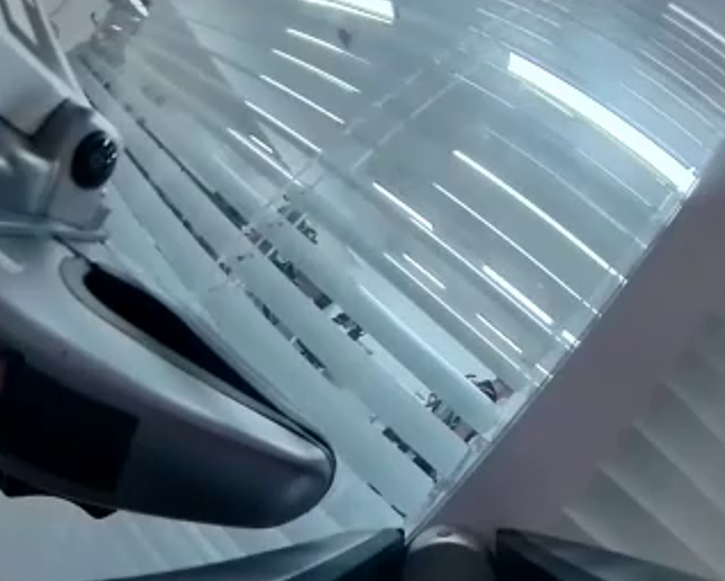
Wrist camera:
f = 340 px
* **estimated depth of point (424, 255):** 15.6 centimetres
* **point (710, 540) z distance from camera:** 7.6 centimetres
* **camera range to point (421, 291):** 15.1 centimetres
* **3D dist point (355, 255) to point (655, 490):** 17.0 centimetres
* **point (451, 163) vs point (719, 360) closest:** Point (719, 360)
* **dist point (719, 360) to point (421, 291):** 14.1 centimetres
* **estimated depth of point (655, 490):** 9.1 centimetres
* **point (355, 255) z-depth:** 16.6 centimetres
